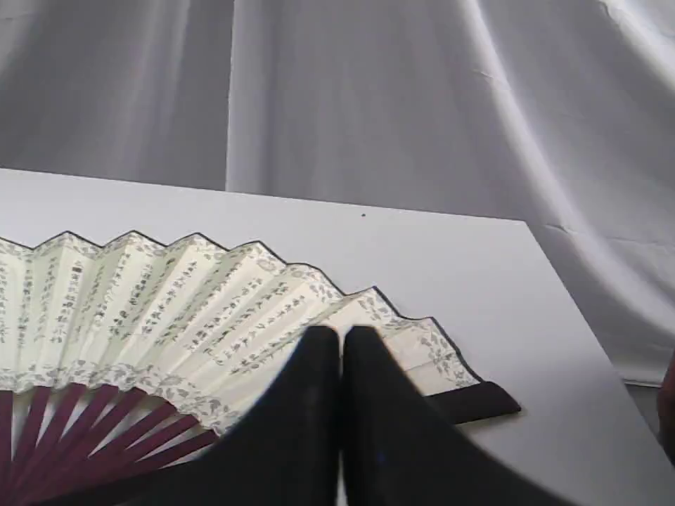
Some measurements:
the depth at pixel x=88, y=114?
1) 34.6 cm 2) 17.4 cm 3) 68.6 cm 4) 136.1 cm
4
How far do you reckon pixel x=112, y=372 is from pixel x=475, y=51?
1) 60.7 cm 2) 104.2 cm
2
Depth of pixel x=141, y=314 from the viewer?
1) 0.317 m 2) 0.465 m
2
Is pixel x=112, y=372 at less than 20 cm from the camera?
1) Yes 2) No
2
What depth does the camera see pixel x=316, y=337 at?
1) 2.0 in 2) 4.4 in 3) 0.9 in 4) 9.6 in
2
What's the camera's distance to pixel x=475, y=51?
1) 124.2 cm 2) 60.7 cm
1
